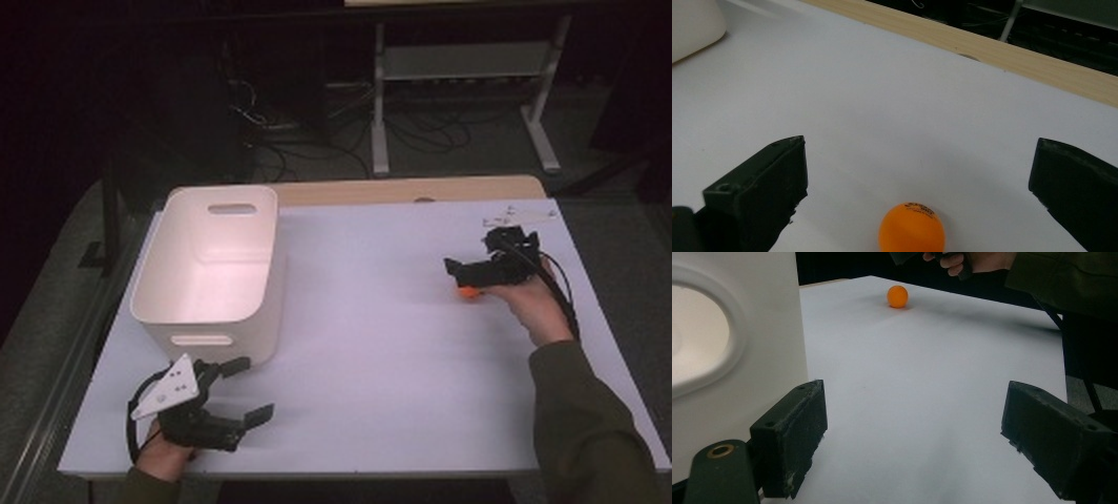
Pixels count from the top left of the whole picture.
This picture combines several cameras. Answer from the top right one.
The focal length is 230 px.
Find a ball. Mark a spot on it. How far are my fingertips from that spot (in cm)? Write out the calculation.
Where the fingertips would meet: at (912, 139), depth ≈ 11.2 cm
Ball: at (912, 230), depth ≈ 12.9 cm
Forward = object depth − fingertip depth = 12.9 − 11.2 = 1.7 cm
Right of the fingertips ≈ 0.1 cm
Down from the fingertips ≈ 5.3 cm
Straight-line distance = √(forward² + right² + down²) = √(1.7² + 0.1² + 5.3²) = 5.6 cm
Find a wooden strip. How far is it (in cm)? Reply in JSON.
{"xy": [987, 48], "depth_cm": 31.4}
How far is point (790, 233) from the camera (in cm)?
15.6
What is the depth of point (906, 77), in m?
0.249
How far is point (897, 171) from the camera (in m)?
0.184
